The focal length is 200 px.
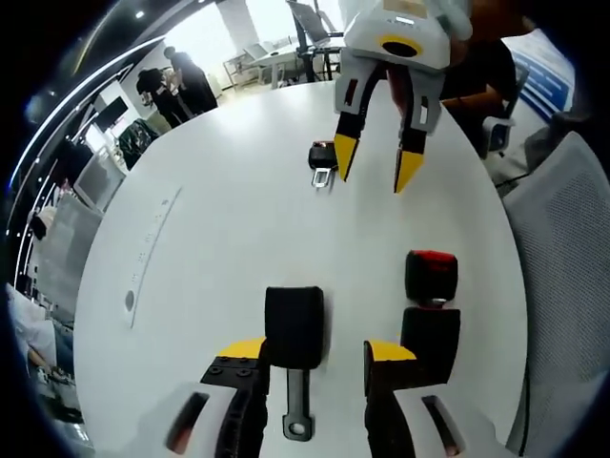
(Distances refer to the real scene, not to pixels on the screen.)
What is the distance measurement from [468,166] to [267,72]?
238.8 cm

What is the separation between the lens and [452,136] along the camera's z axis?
268mm

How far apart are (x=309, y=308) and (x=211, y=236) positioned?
18.2 cm

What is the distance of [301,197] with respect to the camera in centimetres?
25.5

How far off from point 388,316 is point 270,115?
1.512 ft

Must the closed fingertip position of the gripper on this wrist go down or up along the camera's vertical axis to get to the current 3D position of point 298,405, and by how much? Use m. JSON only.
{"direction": "down", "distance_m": 0.091}

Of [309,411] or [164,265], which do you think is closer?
[309,411]

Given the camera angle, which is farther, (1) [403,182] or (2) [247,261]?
(2) [247,261]

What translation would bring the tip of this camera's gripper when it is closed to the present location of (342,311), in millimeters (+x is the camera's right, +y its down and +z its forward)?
(24, 6, 68)

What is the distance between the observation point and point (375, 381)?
64 millimetres

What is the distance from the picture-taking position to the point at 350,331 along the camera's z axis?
174 mm

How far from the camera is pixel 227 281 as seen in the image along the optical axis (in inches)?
8.70

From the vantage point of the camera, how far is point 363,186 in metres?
0.245

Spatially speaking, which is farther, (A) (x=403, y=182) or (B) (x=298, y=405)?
(A) (x=403, y=182)

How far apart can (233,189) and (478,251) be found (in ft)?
1.152

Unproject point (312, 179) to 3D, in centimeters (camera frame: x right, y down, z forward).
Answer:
(-0.3, -8.7, 26.7)

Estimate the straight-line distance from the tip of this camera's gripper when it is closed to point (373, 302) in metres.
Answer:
0.084

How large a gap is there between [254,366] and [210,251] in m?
0.216

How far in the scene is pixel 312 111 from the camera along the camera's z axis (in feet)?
1.207

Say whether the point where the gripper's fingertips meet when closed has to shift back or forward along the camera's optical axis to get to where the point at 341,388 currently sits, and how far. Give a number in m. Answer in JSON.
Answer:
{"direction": "forward", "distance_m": 0.034}

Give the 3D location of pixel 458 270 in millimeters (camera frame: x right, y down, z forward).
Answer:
(154, 29, 174)

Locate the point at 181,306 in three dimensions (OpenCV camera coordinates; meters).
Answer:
(-0.176, 0.084, 0.217)

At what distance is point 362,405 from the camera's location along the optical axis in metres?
0.138

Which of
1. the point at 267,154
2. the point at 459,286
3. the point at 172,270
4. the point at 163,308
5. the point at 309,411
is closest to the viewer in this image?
the point at 309,411

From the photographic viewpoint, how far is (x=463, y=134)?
0.268 metres

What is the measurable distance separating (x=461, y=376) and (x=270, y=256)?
24.7 centimetres

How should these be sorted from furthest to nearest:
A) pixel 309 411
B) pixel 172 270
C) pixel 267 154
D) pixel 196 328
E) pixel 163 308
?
pixel 267 154
pixel 172 270
pixel 163 308
pixel 196 328
pixel 309 411
